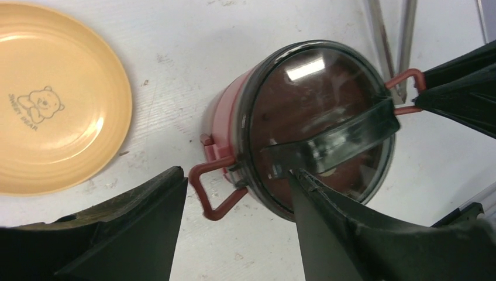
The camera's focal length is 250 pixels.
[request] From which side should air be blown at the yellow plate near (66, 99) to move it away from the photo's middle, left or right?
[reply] right
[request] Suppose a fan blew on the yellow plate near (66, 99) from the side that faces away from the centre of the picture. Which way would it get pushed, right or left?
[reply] right
